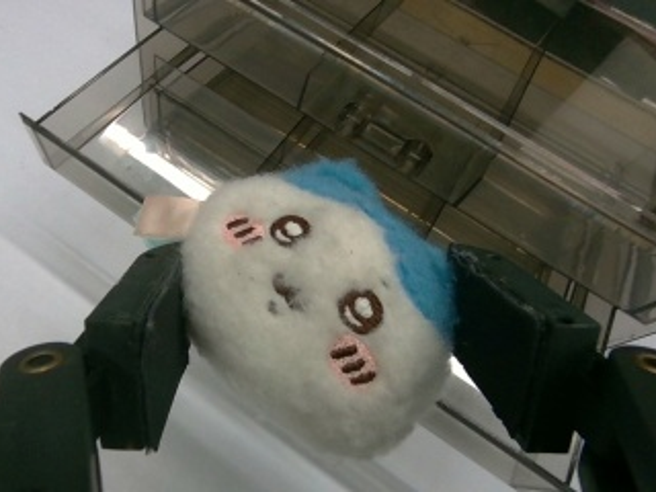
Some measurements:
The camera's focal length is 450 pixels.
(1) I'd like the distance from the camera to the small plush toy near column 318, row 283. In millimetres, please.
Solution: 70 mm
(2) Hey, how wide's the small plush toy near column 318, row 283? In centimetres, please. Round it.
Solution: 5 cm
